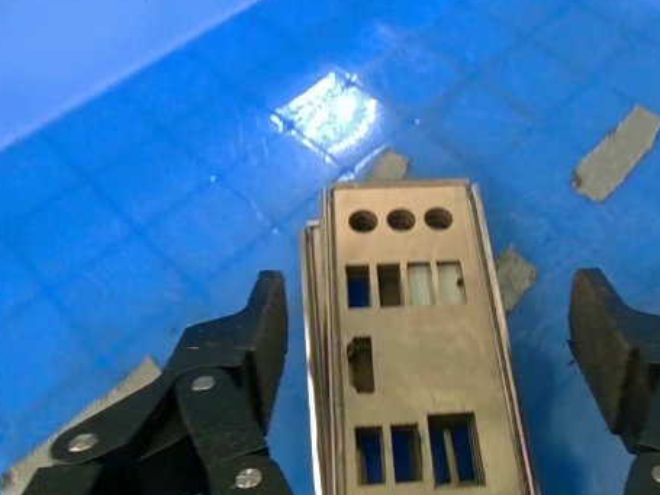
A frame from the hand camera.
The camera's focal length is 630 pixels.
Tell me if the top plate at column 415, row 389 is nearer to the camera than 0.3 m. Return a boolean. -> True
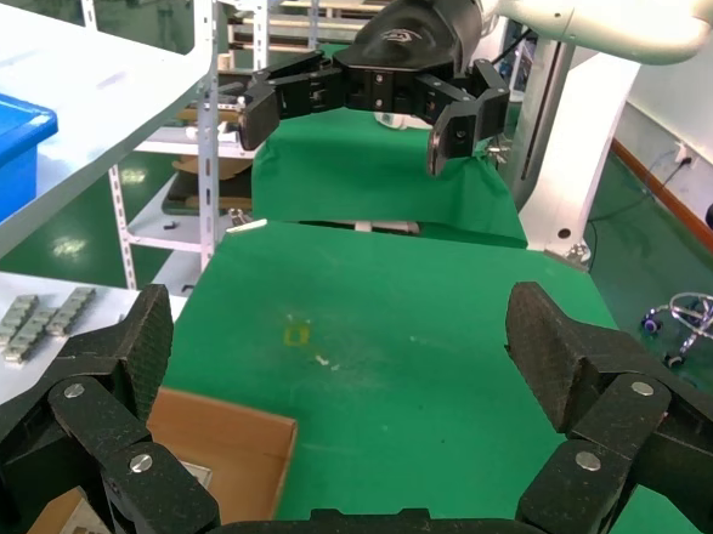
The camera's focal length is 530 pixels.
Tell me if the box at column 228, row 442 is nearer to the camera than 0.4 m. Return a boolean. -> False
